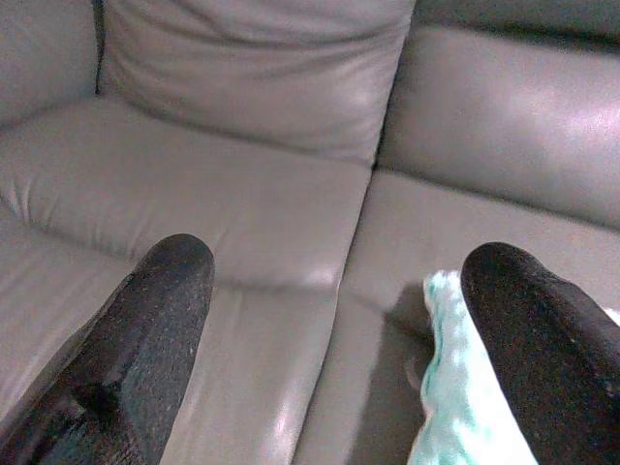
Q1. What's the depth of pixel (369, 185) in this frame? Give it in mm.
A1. about 687 millimeters

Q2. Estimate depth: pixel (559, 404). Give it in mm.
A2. about 68 millimeters

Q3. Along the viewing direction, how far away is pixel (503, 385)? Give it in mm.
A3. about 86 millimeters

